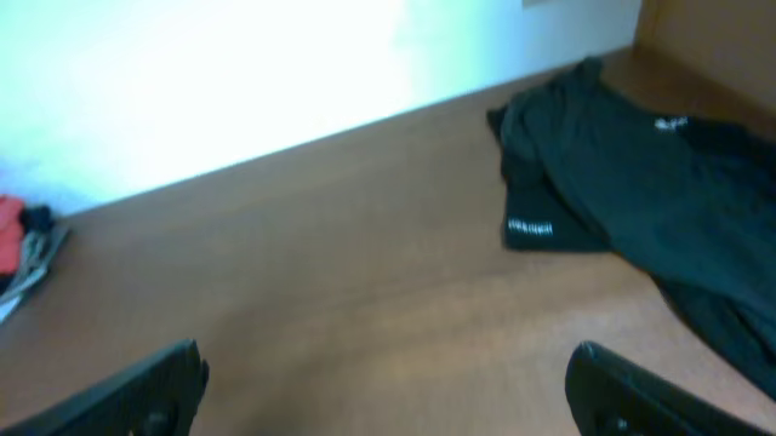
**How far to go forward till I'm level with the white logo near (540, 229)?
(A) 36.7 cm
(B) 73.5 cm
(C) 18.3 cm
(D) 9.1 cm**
A

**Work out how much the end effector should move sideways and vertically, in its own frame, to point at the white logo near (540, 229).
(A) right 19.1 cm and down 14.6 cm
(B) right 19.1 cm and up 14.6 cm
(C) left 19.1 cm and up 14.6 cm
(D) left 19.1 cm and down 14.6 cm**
A

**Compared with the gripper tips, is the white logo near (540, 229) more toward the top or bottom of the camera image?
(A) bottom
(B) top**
B

